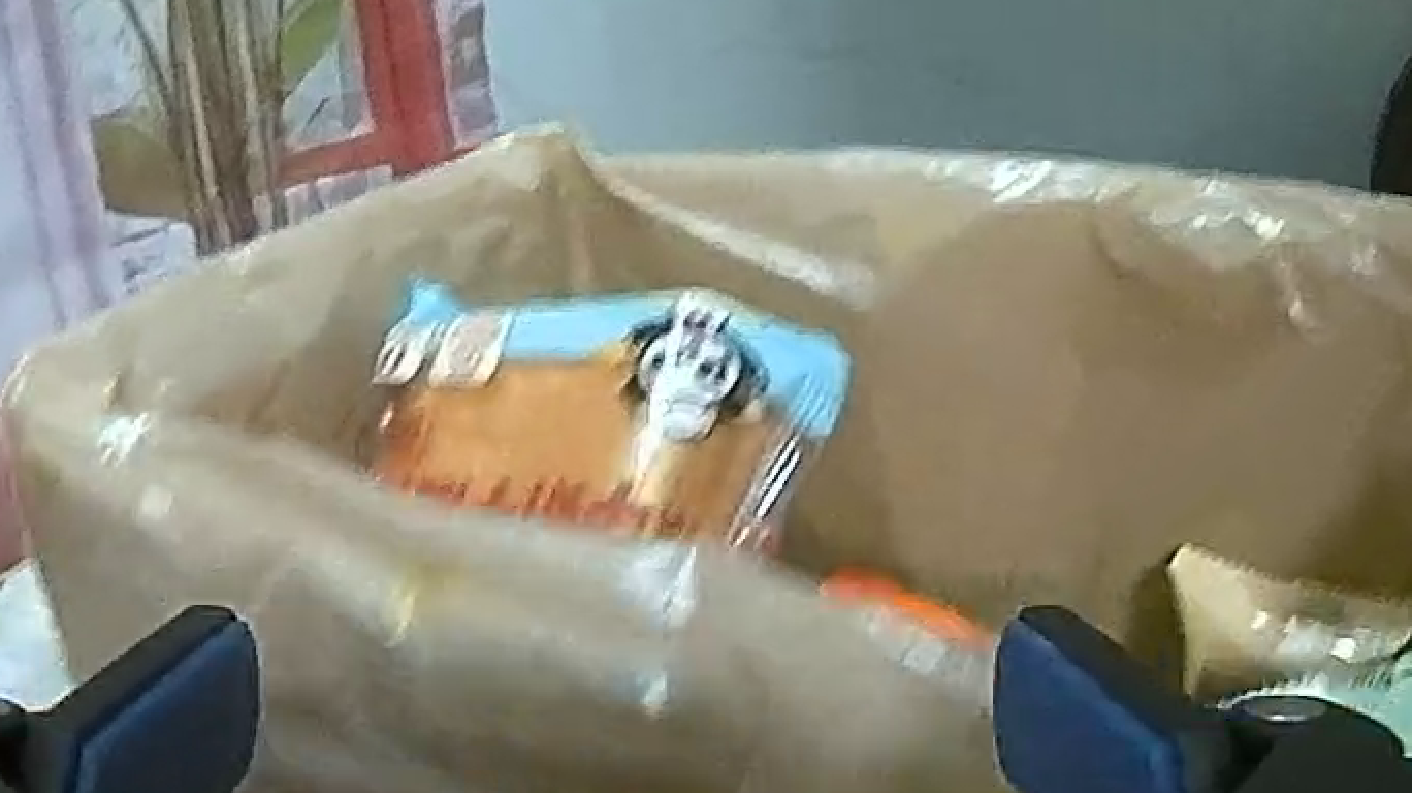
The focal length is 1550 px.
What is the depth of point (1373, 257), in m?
0.313
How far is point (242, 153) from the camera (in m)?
0.783
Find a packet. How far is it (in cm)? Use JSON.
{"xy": [612, 418], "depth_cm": 30.6}
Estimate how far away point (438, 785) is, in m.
0.222
